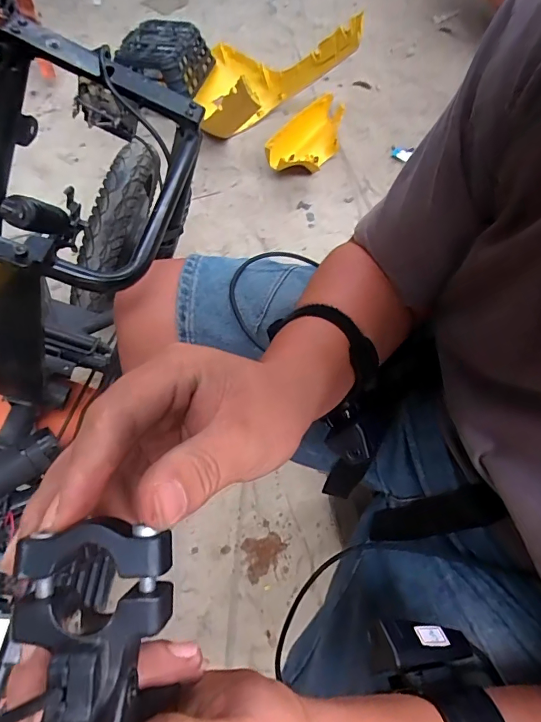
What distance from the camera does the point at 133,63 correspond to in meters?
1.24

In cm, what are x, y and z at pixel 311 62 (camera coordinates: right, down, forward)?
(11.8, -85.9, 122.1)

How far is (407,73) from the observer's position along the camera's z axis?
1.49 meters

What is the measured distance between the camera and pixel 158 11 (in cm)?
173.8

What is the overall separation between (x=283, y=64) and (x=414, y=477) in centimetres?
172.5

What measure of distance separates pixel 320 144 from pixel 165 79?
502 millimetres

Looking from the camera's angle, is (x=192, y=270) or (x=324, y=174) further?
(x=324, y=174)

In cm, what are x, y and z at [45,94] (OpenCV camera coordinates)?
(-71.5, -84.9, 135.3)

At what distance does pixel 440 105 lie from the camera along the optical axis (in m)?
1.41

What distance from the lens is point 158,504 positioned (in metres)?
0.14

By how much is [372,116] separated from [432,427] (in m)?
1.32

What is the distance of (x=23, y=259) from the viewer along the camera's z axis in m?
0.33

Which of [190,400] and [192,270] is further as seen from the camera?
[192,270]

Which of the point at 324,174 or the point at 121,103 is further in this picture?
the point at 324,174

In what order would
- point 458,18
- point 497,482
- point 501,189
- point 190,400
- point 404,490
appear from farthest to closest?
1. point 458,18
2. point 404,490
3. point 497,482
4. point 501,189
5. point 190,400

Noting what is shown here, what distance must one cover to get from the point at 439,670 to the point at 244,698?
0.17 m

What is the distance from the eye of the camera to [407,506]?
0.45 meters

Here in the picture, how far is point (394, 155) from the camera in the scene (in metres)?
1.32

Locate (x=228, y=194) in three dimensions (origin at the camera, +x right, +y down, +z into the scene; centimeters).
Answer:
(-11.9, -47.4, 121.7)

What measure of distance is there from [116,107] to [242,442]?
460 mm

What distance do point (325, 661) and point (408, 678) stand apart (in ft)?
0.45

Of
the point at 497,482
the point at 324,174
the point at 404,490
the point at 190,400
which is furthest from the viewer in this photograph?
the point at 324,174

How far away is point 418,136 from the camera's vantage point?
1.36 meters
